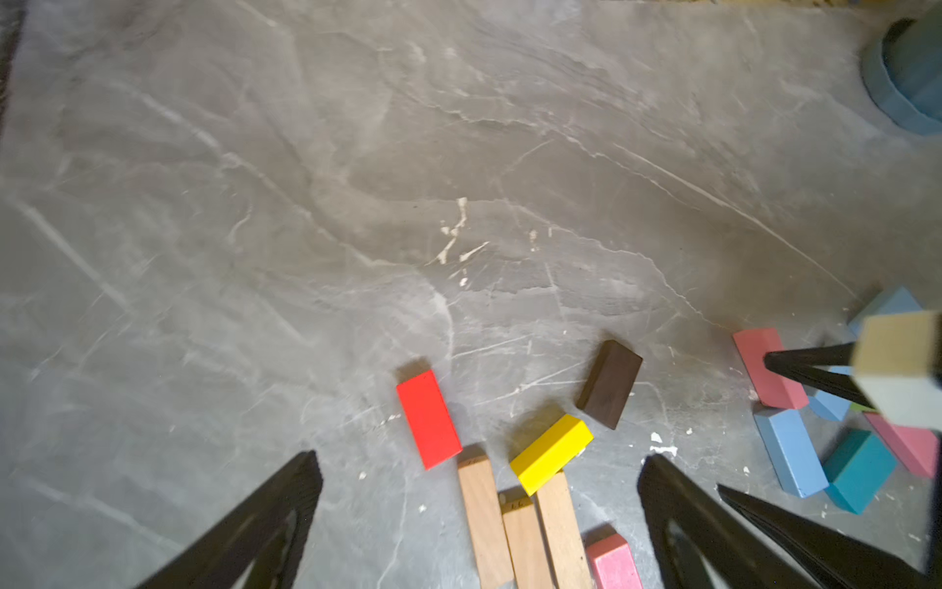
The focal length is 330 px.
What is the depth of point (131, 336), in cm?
24.5
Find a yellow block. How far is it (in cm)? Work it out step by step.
Pixel: (541, 461)
Edge pixels: (519, 480), (584, 423)
Span in the image = sqrt((584 - 519)**2 + (480 - 423)**2) = 86 px
Physical span ~ 6.0 cm
Depth = focal length * physical span / span in the image = 330 * 6.0 / 86 = 23.0 cm
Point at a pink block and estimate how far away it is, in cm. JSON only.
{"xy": [780, 393], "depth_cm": 26.8}
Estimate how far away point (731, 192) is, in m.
0.330
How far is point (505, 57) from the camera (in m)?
0.335
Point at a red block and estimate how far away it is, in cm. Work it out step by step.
Pixel: (420, 395)
Edge pixels: (410, 427), (447, 412)
Span in the image = sqrt((447 - 410)**2 + (427 - 412)**2) = 40 px
Physical span ~ 2.9 cm
Depth = focal length * physical span / span in the image = 330 * 2.9 / 40 = 23.9 cm
